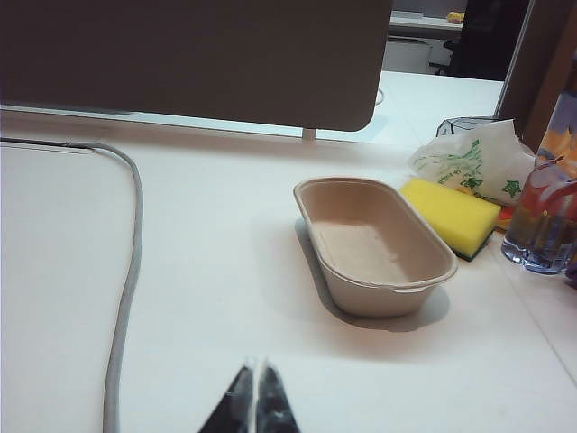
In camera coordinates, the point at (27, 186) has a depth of 0.480 m.
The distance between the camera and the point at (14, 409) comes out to 0.241 m.
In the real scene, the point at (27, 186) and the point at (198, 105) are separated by 0.282 m, point to point.
